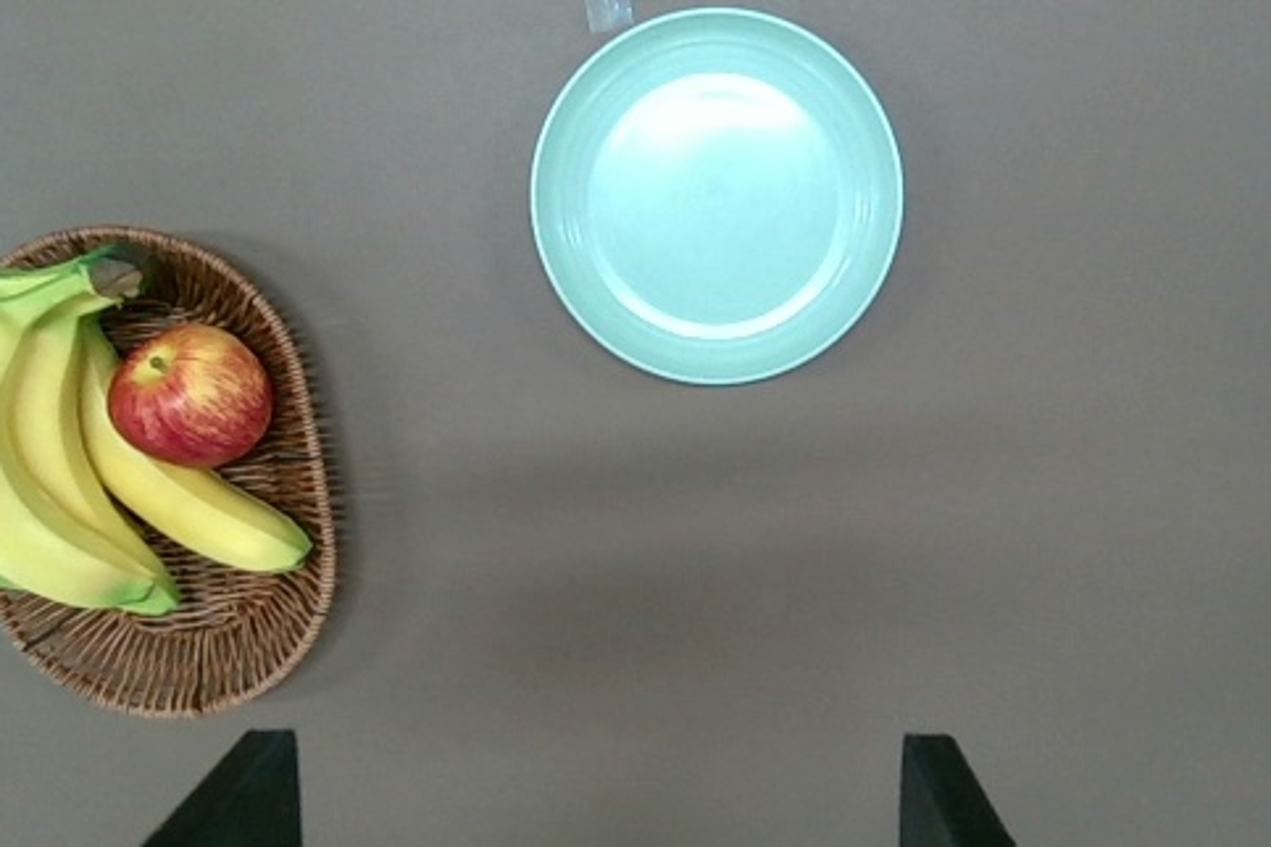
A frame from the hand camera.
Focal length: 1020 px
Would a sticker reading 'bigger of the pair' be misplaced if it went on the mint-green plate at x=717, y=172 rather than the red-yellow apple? No
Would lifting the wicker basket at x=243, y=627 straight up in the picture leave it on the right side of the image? No
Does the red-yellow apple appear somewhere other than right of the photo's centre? Yes
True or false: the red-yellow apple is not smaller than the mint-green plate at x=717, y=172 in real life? False
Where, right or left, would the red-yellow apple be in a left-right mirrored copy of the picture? Right
